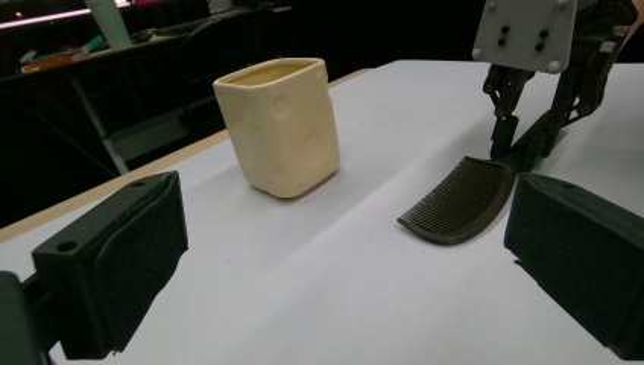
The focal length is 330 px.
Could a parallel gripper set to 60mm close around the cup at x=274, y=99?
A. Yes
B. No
B
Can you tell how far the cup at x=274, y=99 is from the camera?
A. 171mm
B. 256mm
B
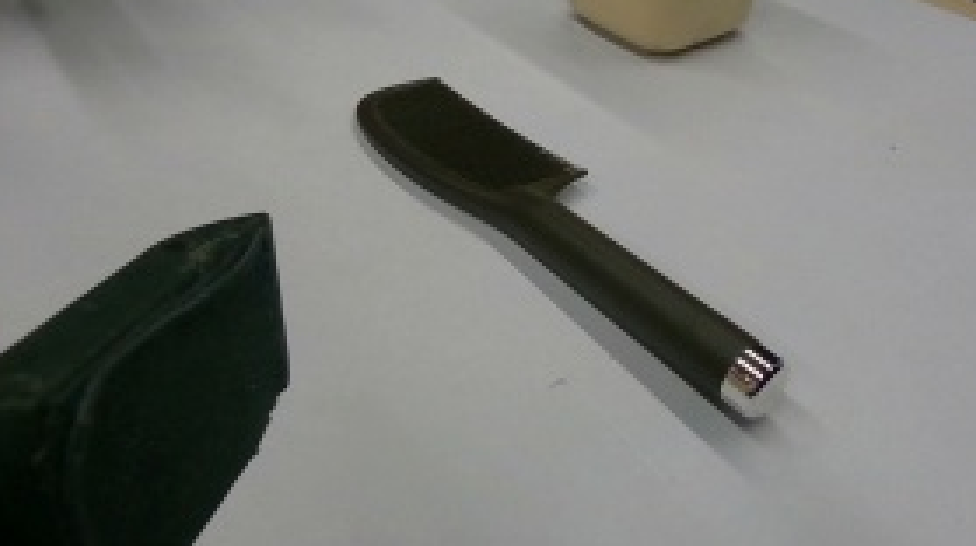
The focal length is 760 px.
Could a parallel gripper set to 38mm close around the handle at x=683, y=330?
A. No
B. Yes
B
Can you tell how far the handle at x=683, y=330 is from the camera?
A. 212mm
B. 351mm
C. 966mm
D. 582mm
A
